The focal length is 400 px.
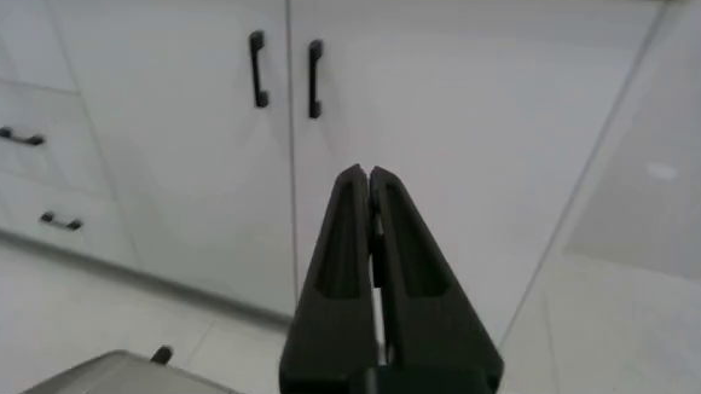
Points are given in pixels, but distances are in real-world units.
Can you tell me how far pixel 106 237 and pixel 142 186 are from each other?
9.69 inches

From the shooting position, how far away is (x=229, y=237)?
75.2 centimetres

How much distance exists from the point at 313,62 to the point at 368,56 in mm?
67

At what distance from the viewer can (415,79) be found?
1.550ft

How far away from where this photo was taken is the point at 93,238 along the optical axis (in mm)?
915

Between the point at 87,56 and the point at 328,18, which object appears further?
the point at 87,56

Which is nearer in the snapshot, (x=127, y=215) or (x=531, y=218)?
(x=531, y=218)

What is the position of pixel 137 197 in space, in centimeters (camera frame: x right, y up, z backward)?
(-42.6, -0.1, -77.0)

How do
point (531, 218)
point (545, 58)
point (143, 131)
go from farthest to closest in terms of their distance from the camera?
1. point (143, 131)
2. point (531, 218)
3. point (545, 58)

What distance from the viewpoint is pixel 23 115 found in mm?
745

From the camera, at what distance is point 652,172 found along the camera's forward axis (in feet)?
1.77

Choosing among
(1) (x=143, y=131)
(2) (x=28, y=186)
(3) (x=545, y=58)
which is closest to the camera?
(3) (x=545, y=58)

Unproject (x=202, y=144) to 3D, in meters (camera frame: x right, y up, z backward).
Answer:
(-0.244, 0.086, -0.637)

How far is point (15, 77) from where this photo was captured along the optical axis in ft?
2.28

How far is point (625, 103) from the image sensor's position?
1.354 feet

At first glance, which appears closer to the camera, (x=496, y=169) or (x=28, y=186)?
(x=496, y=169)

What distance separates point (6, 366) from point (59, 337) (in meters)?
0.10

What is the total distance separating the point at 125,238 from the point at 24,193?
0.28 metres

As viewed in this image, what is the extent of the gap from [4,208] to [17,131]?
1.074 feet

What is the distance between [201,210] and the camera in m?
0.73

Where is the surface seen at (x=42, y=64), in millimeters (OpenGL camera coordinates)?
(-528, 227, -650)

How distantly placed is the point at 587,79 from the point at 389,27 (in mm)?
218

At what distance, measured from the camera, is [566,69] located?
41.7 cm
